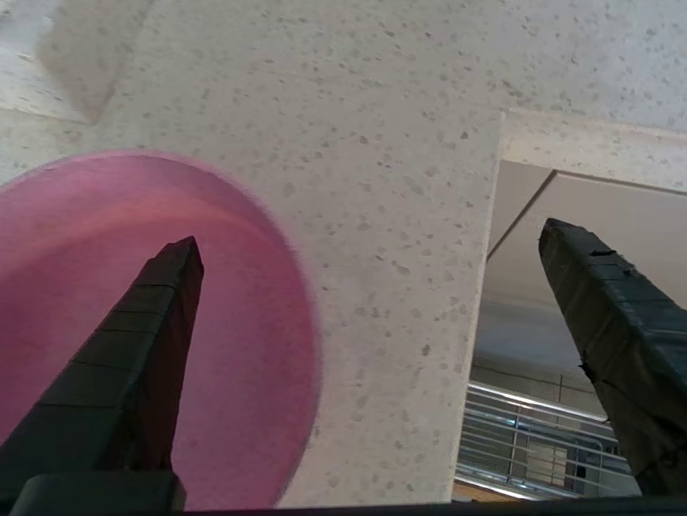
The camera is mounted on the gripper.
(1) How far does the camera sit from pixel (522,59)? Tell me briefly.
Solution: Looks like 21.9 centimetres.
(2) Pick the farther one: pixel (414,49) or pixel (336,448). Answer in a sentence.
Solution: That would be pixel (414,49).
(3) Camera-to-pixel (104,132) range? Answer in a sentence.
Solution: The depth is 21.8 centimetres.
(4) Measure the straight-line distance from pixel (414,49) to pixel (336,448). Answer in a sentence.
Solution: That's roughly 18.3 centimetres.
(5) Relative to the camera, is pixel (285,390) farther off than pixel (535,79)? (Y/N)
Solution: N
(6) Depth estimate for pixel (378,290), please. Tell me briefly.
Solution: Roughly 18.4 centimetres.
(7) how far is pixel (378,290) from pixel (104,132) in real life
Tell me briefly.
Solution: About 15.1 centimetres.
